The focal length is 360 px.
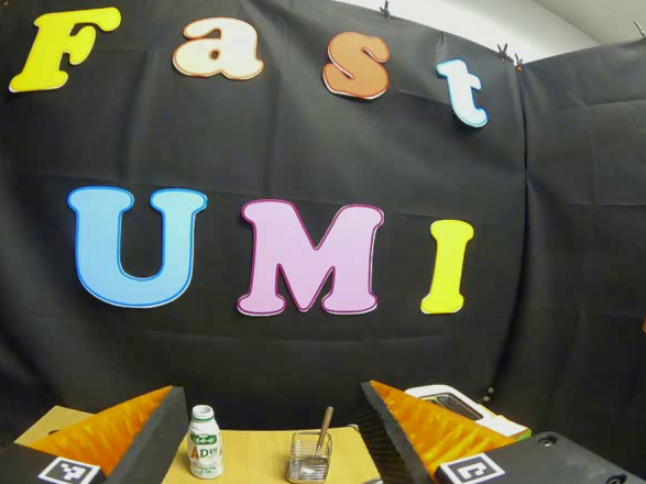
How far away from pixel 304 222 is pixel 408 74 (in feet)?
1.996

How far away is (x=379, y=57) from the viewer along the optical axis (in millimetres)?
882

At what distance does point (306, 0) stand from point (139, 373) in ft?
4.108

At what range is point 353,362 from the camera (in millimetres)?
876

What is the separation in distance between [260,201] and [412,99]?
564 millimetres

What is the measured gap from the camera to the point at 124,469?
0.067 metres

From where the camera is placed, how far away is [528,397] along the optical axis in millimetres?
841

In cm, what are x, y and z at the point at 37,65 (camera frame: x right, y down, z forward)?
(-71.7, -52.6, 57.5)

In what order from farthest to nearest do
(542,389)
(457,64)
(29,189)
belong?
1. (457,64)
2. (542,389)
3. (29,189)

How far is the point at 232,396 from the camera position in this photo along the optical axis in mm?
791

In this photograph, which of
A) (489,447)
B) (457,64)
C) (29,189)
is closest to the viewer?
(489,447)

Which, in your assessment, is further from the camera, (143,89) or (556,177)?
(556,177)

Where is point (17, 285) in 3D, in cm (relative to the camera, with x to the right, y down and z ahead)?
(-70.2, 12.9, 58.6)

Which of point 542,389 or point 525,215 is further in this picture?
point 525,215

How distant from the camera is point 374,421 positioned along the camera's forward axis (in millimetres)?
120

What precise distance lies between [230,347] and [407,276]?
49.5 centimetres

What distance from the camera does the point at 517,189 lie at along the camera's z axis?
105.2cm

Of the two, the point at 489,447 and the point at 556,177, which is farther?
the point at 556,177

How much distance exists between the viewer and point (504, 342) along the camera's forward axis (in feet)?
3.403

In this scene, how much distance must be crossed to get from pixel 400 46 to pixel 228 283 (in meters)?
0.930

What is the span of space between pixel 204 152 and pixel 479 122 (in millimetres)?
830

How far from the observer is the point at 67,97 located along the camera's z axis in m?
0.620

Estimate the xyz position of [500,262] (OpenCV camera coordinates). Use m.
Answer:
(0.567, 0.077, 1.020)
